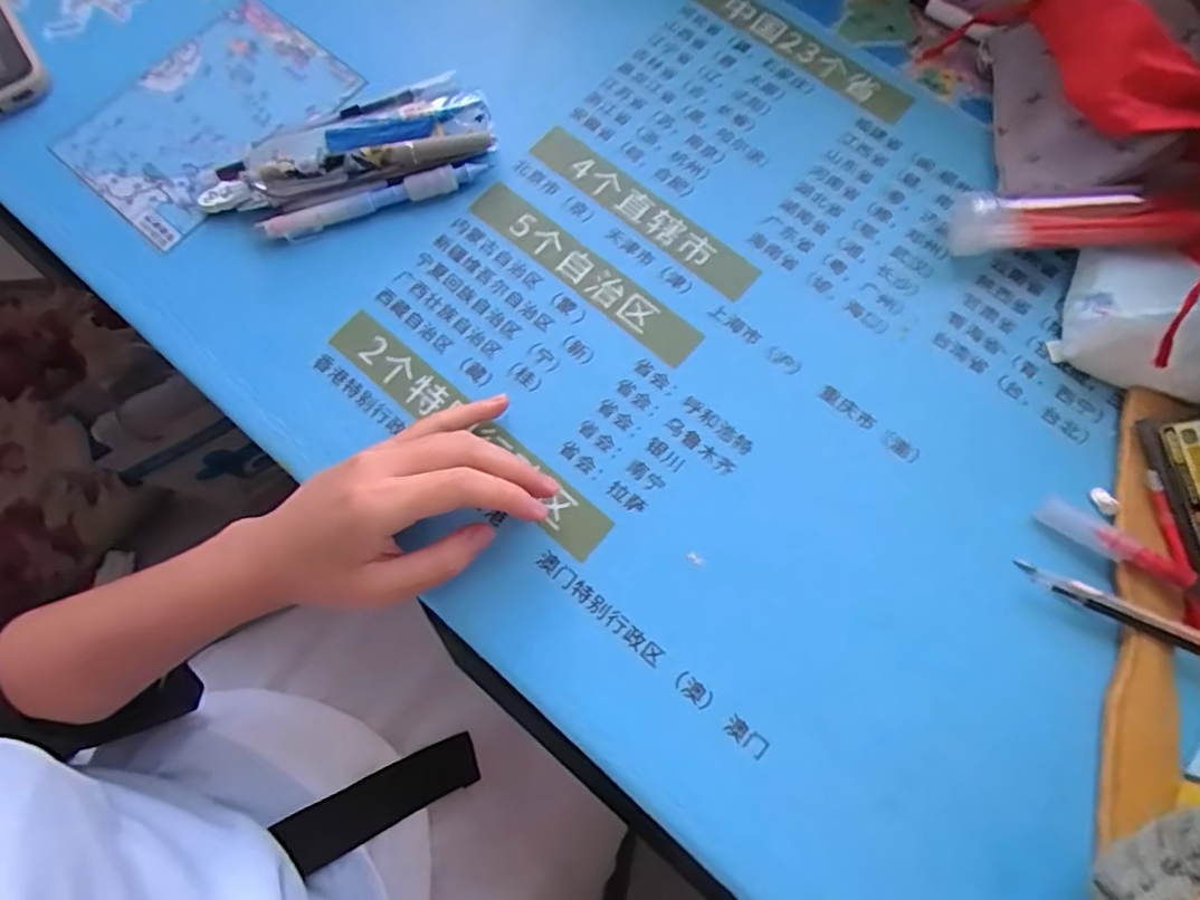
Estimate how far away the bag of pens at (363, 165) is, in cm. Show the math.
Opposite edges: (200, 211), (490, 114)
True size ≈ 17.8 cm
Size in the image = sqrt((490 - 200)^2 + (211 - 114)^2) = 306 px
Focal length ≈ 630 px
Distance from the camera = focal length * true size / size in the image = 630 * 17.8 / 306 = 36.6 cm
